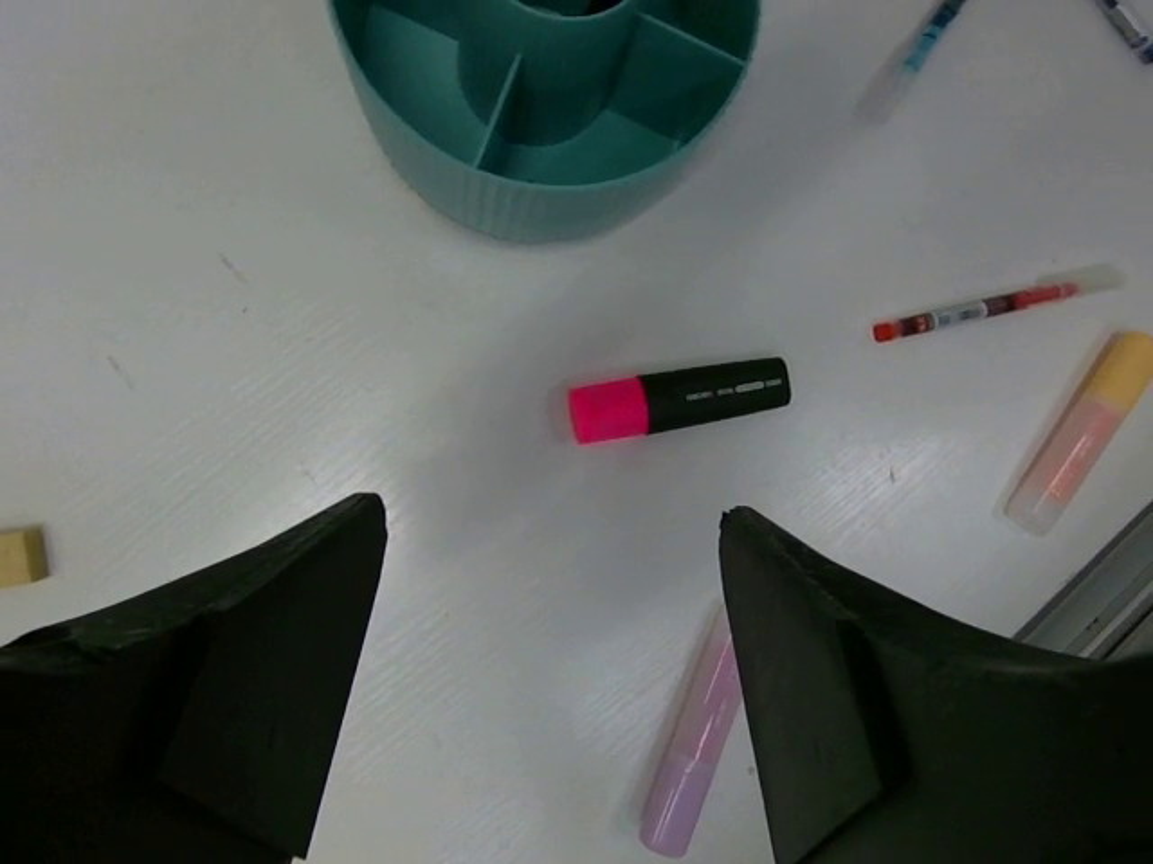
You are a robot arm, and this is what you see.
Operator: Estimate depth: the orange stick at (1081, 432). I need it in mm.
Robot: The camera is 358mm from the orange stick at (1081, 432).
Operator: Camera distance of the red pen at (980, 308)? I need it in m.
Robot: Close to 0.355m.
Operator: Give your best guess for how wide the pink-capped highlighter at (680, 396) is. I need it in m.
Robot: 0.027m or so.
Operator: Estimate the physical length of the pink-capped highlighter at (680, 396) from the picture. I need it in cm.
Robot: It's about 10.6cm long.
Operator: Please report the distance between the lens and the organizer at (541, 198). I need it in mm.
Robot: It's about 244mm away.
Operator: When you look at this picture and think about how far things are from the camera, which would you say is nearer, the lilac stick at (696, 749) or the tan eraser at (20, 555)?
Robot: The nearer one is the tan eraser.
